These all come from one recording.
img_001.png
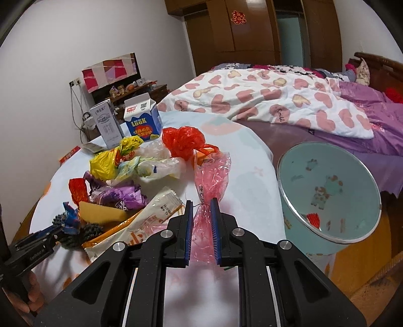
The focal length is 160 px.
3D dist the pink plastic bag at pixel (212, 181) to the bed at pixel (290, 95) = 774mm
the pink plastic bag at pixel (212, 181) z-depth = 135mm
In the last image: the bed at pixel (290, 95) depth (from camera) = 642mm
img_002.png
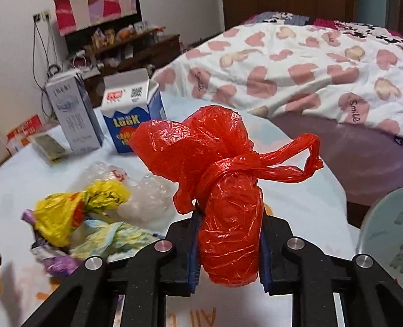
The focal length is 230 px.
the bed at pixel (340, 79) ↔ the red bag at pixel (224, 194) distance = 703mm
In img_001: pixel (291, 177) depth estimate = 296mm
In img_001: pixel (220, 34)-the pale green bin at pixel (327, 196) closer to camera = the pale green bin at pixel (327, 196)
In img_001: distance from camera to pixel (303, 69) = 1193mm
